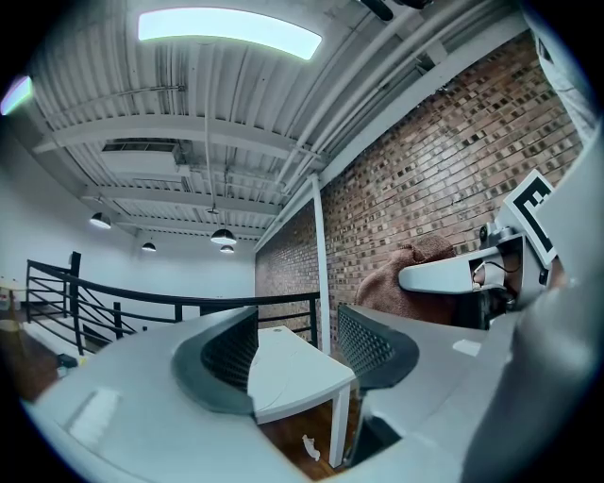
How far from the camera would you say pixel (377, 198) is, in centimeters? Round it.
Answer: 115cm.
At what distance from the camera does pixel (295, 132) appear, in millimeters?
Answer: 1676mm.
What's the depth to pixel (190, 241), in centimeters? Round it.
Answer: 490cm.
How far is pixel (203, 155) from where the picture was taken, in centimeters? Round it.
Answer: 180cm.
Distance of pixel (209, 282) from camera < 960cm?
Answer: Yes.
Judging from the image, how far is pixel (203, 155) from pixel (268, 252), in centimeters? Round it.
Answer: 321cm.
